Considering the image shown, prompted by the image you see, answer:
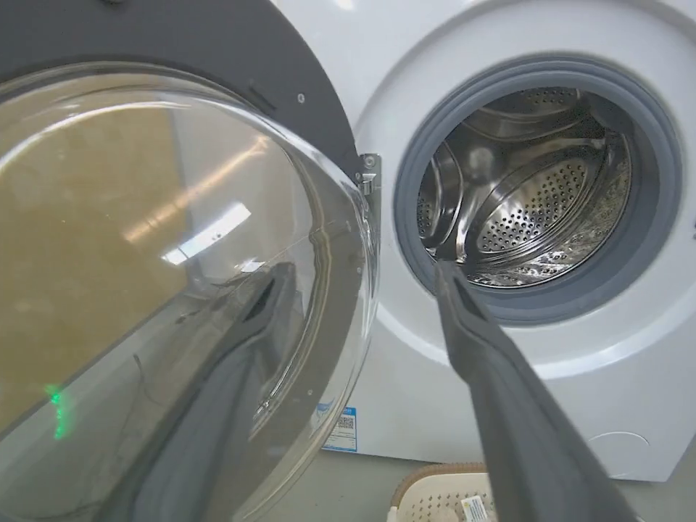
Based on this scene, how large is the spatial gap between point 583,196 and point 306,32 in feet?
2.08

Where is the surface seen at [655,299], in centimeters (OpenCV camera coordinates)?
(40.0, 5.1, 42.8)

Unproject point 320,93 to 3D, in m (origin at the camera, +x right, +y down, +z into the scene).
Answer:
(-0.025, -0.144, 0.301)

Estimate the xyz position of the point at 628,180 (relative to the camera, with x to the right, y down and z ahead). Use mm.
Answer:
(348, -99, 407)

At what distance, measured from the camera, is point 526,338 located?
48.4 cm

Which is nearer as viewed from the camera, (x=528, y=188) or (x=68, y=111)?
(x=68, y=111)

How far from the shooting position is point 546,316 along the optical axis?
0.47 m

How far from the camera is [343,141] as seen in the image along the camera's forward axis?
0.34 metres

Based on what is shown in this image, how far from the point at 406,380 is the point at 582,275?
294mm

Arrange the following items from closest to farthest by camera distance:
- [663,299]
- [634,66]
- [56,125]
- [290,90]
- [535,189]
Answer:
[56,125] → [290,90] → [634,66] → [663,299] → [535,189]

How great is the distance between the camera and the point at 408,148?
41.6 cm

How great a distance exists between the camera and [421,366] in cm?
51.5

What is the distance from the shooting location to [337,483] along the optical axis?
60.8 centimetres

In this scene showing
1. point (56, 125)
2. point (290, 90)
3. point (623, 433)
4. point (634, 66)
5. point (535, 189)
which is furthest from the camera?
point (535, 189)

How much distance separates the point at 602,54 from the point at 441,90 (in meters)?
0.17

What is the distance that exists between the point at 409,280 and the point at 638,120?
0.32 m

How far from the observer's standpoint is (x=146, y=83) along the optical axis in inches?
7.63

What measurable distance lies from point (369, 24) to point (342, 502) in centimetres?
67.9

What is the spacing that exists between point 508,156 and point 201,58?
0.69 meters

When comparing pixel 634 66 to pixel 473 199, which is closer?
pixel 634 66

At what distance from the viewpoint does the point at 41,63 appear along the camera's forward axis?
0.538ft

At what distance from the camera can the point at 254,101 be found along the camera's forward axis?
25.3 cm

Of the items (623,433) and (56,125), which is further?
(623,433)
